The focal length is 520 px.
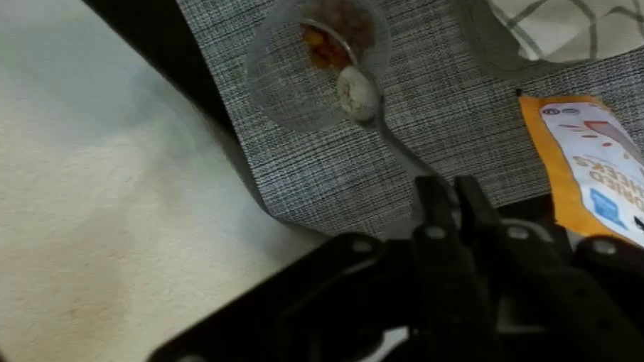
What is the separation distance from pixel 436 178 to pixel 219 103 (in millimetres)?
332

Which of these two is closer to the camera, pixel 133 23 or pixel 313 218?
pixel 133 23

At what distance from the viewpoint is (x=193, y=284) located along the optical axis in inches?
14.29

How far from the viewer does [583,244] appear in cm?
12.0

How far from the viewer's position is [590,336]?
0.278ft

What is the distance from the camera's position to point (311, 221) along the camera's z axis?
0.490 meters

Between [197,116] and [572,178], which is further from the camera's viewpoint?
[197,116]

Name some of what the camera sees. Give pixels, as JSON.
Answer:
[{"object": "clear glass cup", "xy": [288, 84]}, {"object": "spoon", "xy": [358, 95]}]

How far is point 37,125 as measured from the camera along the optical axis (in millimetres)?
342

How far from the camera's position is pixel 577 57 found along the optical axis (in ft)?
1.081

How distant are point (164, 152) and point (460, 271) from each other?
1.137 feet

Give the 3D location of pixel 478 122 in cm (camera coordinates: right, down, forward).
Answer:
(12.6, -4.7, 41.2)

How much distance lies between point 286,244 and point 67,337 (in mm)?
205

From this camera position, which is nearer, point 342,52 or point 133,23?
point 342,52

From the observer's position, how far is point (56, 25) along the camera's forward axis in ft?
1.324

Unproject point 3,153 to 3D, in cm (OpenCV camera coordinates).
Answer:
(-18.6, -1.6, 31.5)

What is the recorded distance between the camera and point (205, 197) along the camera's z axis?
1.378 feet

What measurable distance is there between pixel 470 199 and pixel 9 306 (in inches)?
9.60
